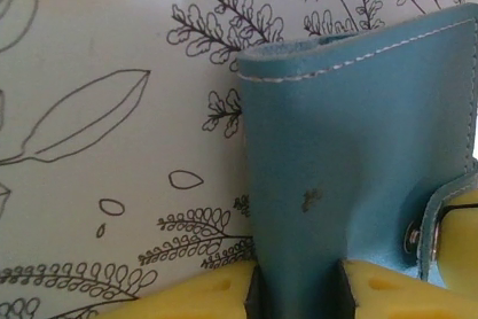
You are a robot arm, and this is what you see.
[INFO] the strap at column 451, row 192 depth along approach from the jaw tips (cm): 2
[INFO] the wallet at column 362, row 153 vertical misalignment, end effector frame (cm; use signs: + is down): -3
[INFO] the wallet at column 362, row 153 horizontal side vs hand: right
